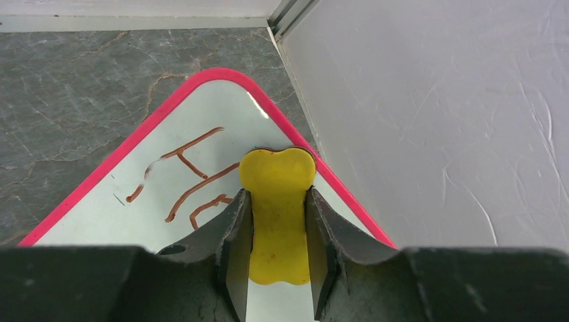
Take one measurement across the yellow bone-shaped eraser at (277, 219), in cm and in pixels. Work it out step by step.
Actual span ≈ 6.3 cm
Endpoints: (277, 151), (277, 281)
Span in the image = 281 - 151 = 130 px
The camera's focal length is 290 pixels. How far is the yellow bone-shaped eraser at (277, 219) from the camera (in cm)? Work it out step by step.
Distance = focal length × actual span / span in the image = 290 × 6.3 / 130 = 14.1 cm
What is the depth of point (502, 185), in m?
0.297
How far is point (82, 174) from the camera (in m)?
0.267
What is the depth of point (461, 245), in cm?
35.0
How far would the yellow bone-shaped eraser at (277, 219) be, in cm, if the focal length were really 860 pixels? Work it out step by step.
Distance = focal length × actual span / span in the image = 860 × 6.3 / 130 = 41.7 cm
